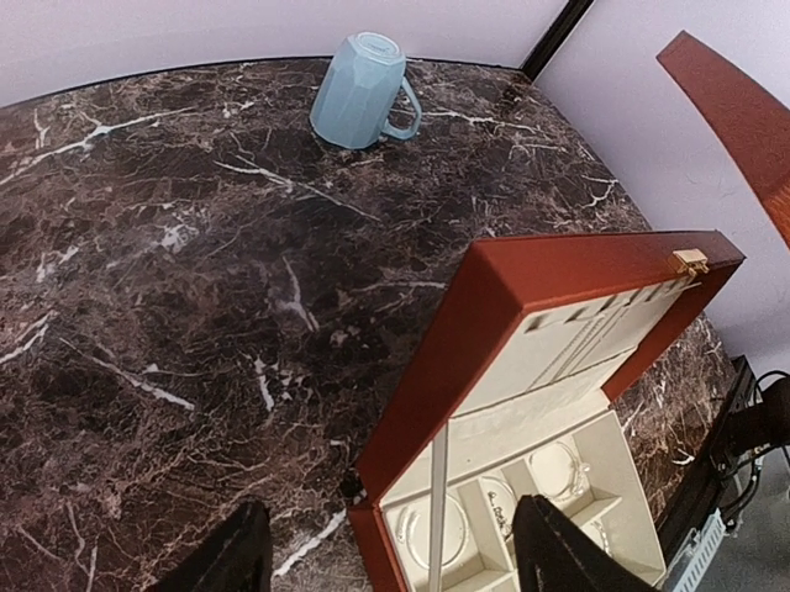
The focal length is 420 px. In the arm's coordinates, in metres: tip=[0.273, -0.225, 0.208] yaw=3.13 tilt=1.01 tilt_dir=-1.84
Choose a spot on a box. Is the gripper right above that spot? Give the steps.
Box: at (549, 323)
Spot straight below the gripper: (281, 522)
Offset right in the picture ≈ 0.081 m
Offset up in the picture ≈ 0.077 m
Picture right, in the arm's axes = (cos(yaw), sin(yaw)) = (cos(3.13), sin(3.13)) = (-1.000, 0.012)
Picture up, in the arm's axes = (-sin(yaw), cos(yaw)) = (-0.012, -1.000)
Move = offset right * picture right + offset up * picture up = 0.081 * (-1.000, 0.012) + 0.077 * (-0.012, -1.000) = (-0.082, -0.076) m
Target = tip + move = (0.273, -0.225) + (-0.082, -0.076) = (0.191, -0.301) m
Distance to move = sqrt((-0.082)^2 + (-0.076)^2) = 0.112 m
Lined up (within 0.02 m)? 0.112 >= 0.02, so no
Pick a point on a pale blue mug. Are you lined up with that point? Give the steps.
Pale blue mug: at (363, 80)
Spot straight below the gripper: (281, 522)
Offset right in the picture ≈ 0.019 m
Offset up in the picture ≈ 0.365 m
Picture right, in the arm's axes = (cos(yaw), sin(yaw)) = (cos(3.13), sin(3.13)) = (-1.000, 0.012)
Picture up, in the arm's axes = (-sin(yaw), cos(yaw)) = (-0.012, -1.000)
Move = offset right * picture right + offset up * picture up = 0.019 * (-1.000, 0.012) + 0.365 * (-0.012, -1.000) = (-0.023, -0.365) m
Target = tip + move = (0.273, -0.225) + (-0.023, -0.365) = (0.250, -0.590) m
Distance to move = sqrt((-0.023)^2 + (-0.365)^2) = 0.366 m
Lined up (within 0.02 m)? 0.366 >= 0.02, so no
